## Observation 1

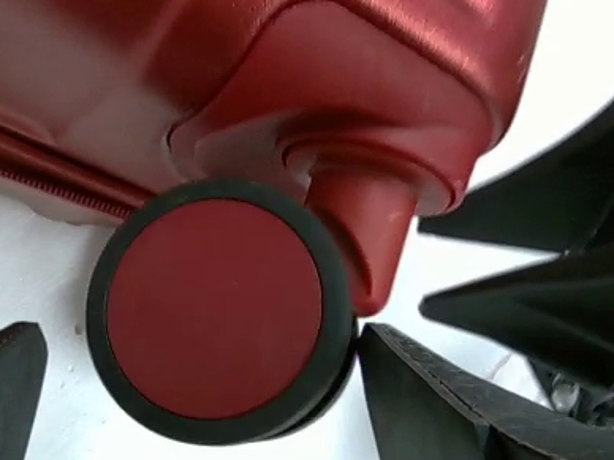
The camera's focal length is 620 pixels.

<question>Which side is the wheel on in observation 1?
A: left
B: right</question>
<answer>A</answer>
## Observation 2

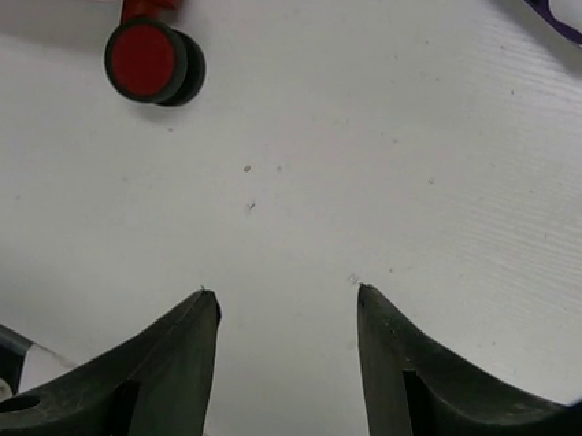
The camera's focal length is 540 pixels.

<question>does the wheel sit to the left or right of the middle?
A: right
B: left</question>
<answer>B</answer>
